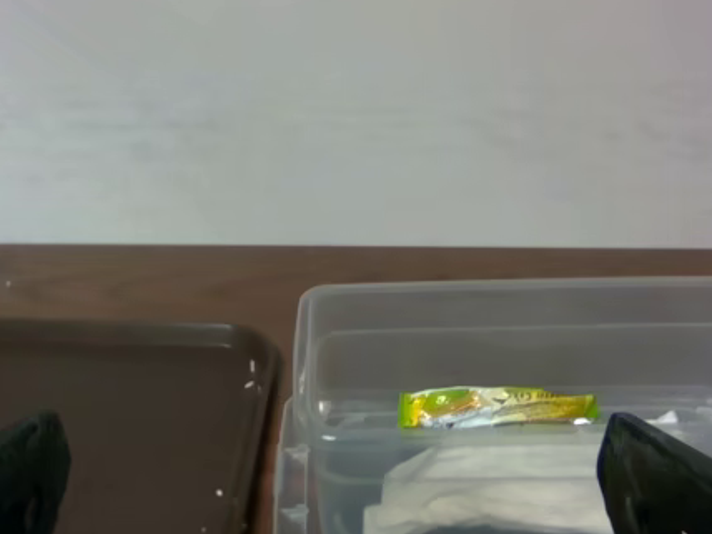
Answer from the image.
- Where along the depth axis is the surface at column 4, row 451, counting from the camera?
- 7.4 cm
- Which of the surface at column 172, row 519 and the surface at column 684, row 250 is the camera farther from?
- the surface at column 684, row 250
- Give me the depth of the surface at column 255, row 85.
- 55.0 cm
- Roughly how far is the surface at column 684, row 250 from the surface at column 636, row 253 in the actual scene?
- 6.1 cm
